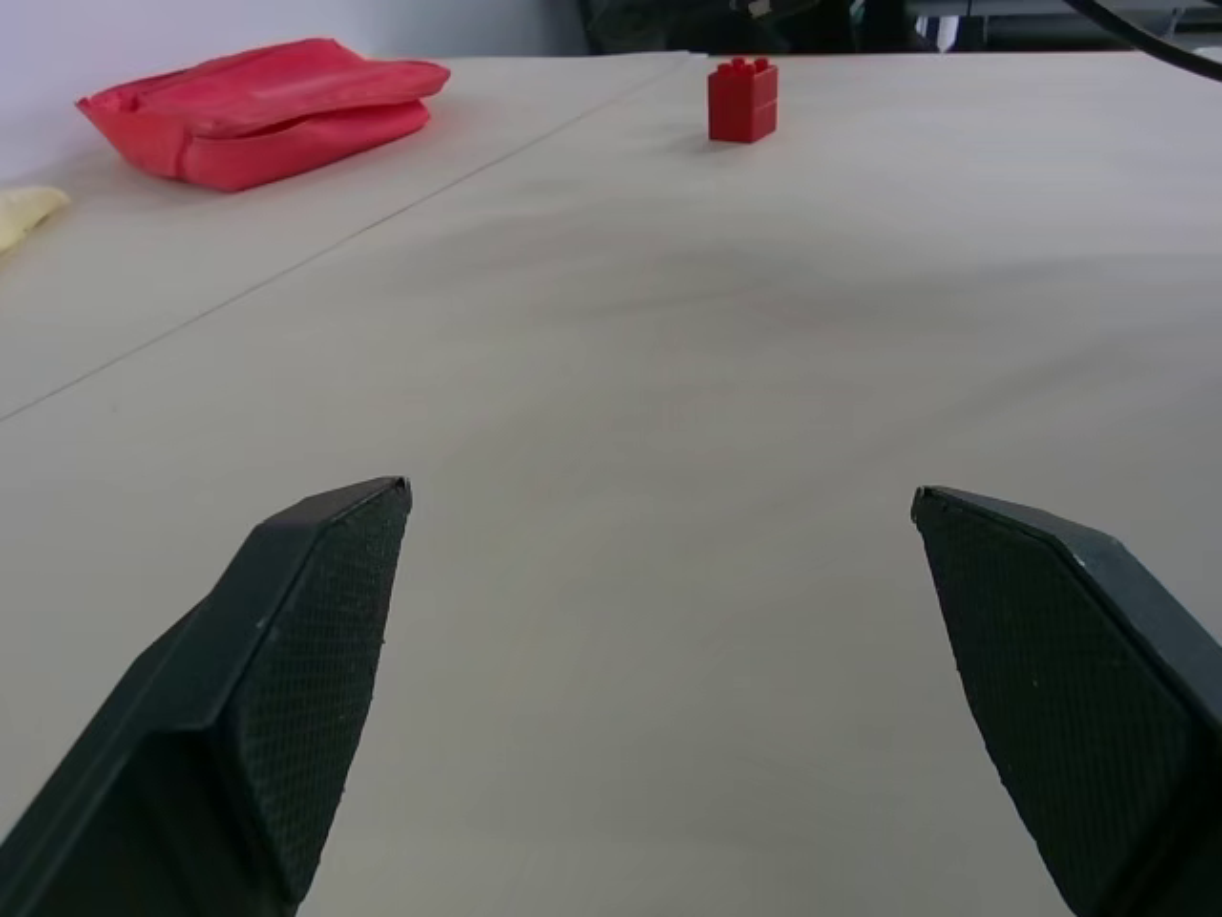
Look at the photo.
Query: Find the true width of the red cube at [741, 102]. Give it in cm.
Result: 4.8
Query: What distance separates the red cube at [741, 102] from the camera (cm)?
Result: 48.7
